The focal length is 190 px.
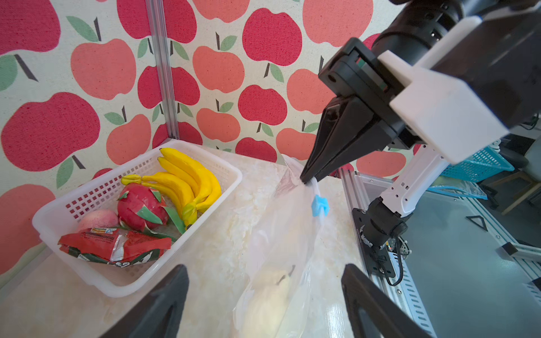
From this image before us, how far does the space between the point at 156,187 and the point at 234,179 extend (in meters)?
0.21

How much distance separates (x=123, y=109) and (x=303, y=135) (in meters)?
0.61

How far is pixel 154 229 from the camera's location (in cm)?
46.0

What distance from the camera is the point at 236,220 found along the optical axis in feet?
1.76

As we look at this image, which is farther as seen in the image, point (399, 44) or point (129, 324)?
point (399, 44)

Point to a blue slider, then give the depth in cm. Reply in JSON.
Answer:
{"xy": [320, 206], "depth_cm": 16.8}

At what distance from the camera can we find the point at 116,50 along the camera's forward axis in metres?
0.51

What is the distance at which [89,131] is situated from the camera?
18.90 inches

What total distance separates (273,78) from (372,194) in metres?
0.54

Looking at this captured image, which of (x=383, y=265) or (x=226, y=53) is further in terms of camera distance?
(x=226, y=53)

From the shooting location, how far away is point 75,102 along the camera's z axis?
43.6cm

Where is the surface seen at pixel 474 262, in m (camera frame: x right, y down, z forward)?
(0.616, 0.270, 0.560)

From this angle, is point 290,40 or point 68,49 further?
point 290,40

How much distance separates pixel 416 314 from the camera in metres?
0.43

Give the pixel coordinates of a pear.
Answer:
[272,295]

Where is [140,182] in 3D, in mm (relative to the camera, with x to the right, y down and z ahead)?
(-327, 41, 491)

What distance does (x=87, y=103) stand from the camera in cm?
46.4

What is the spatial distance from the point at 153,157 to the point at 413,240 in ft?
2.67

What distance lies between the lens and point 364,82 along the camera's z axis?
138 mm

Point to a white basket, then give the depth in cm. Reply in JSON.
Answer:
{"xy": [234, 172], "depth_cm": 53.2}
